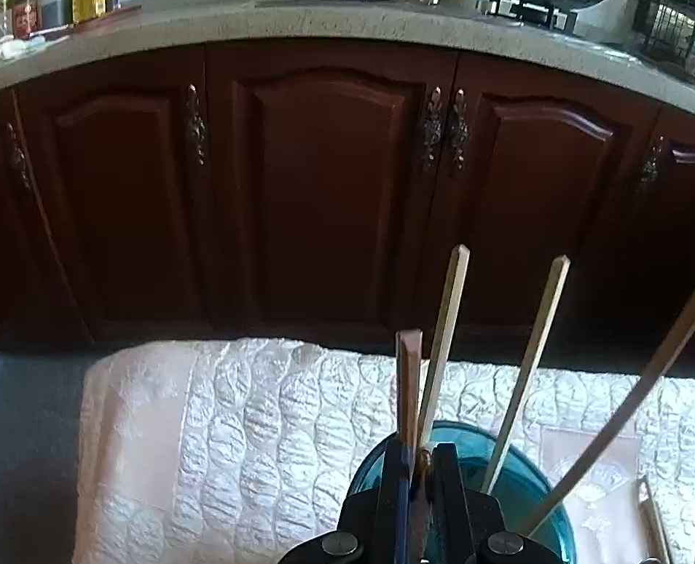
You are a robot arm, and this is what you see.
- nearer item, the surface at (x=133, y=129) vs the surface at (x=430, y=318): the surface at (x=133, y=129)
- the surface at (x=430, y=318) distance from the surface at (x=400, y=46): 59.7 centimeters
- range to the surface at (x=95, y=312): 97.3 centimeters
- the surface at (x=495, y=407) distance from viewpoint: 33.3 centimeters
